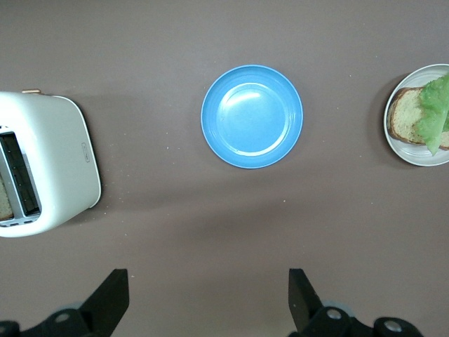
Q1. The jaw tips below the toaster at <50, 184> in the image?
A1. Yes.

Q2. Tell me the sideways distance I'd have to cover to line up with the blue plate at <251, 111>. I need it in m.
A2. Close to 0.059 m right.

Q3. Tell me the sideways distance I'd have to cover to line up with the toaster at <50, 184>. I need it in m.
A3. Close to 0.261 m left.

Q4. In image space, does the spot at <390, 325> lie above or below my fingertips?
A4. The spot at <390, 325> appears below the fingertips in the photo.

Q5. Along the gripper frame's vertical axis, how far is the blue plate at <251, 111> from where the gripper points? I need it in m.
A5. You'd move 0.147 m up.

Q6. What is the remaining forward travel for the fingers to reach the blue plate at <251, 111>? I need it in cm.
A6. Roughly 39.2 cm ahead of the tips.

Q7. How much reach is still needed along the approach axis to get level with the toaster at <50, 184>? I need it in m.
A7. Still 0.253 m.

